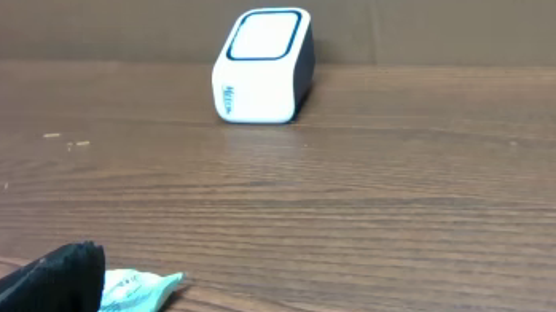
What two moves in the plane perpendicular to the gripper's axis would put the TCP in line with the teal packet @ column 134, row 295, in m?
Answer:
0.137 meters left, 0.188 meters down
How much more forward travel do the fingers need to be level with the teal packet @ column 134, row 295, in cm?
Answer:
17.0 centimeters
